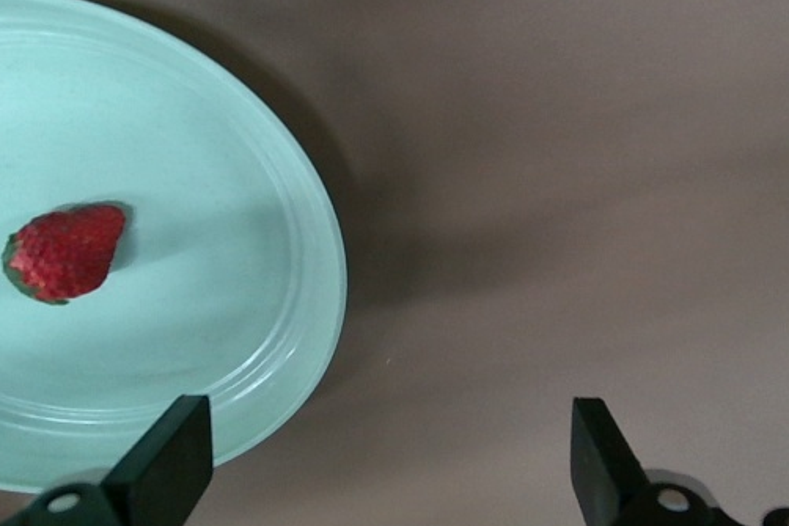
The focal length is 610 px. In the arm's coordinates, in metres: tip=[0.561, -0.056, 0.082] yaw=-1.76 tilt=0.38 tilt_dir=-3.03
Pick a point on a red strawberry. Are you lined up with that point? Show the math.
Red strawberry: pixel (58, 258)
Spot straight below the gripper: (379, 241)
Gap right in the picture ≈ -0.107 m
Gap up in the picture ≈ 0.018 m (as if seen from straight overhead; perspective puts the point's pixel below the landing spot)
Picture right, in the arm's axes = (cos(yaw), sin(yaw)) = (cos(-1.76), sin(-1.76)) = (-0.188, -0.982)
Picture up, in the arm's axes = (-sin(yaw), cos(yaw)) = (0.982, -0.188)
Move = gap right · picture right + gap up · picture up = -0.107 · (-0.188, -0.982) + 0.018 · (0.982, -0.188) = (0.038, 0.102) m
Goal = tip + move = (0.561, -0.056) + (0.038, 0.102) = (0.599, 0.046) m
Distance to move = √(0.038² + 0.102²) = 0.109 m
Lined up (within 0.02 m)? 0.109 ≥ 0.02, so no
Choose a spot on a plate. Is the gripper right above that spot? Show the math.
Plate: pixel (62, 101)
Spot straight below the gripper: (379, 241)
Gap right in the picture ≈ -0.102 m
Gap up in the picture ≈ 0.065 m
Picture right, in the arm's axes = (cos(yaw), sin(yaw)) = (cos(-1.76), sin(-1.76)) = (-0.188, -0.982)
Picture up, in the arm's axes = (-sin(yaw), cos(yaw)) = (0.982, -0.188)
Move = gap right · picture right + gap up · picture up = -0.102 · (-0.188, -0.982) + 0.065 · (0.982, -0.188) = (0.083, 0.088) m
Goal = tip + move = (0.561, -0.056) + (0.083, 0.088) = (0.644, 0.032) m
Distance to move = √(0.083² + 0.088²) = 0.121 m
Lined up (within 0.02 m)? 0.121 ≥ 0.02, so no
